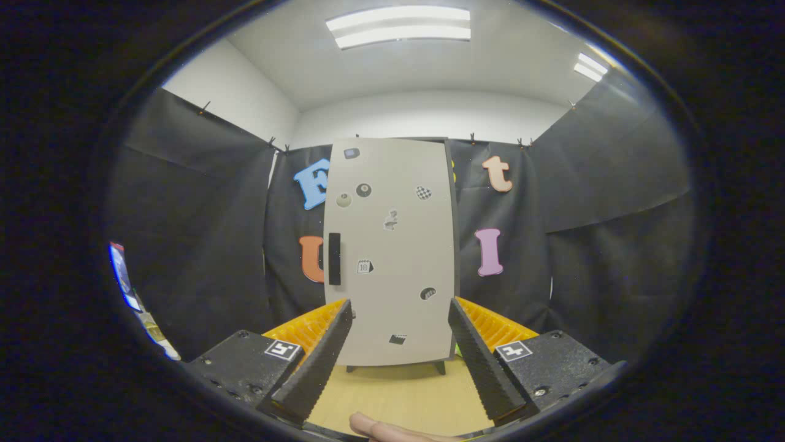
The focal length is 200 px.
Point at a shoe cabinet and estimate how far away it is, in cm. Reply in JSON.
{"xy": [392, 252], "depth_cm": 52.4}
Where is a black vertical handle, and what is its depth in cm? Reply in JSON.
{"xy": [334, 258], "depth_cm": 48.3}
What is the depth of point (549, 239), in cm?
100.6
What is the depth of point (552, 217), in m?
0.962
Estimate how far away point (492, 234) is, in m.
1.101
